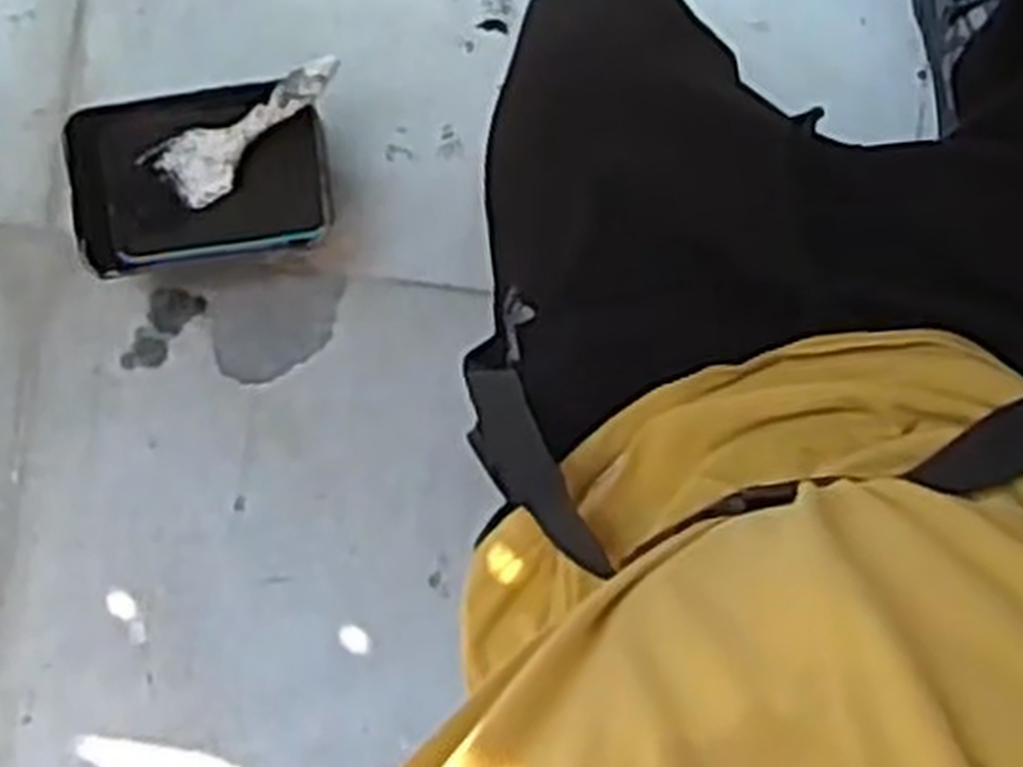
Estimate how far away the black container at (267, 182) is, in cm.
88.2
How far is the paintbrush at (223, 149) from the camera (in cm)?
87.3
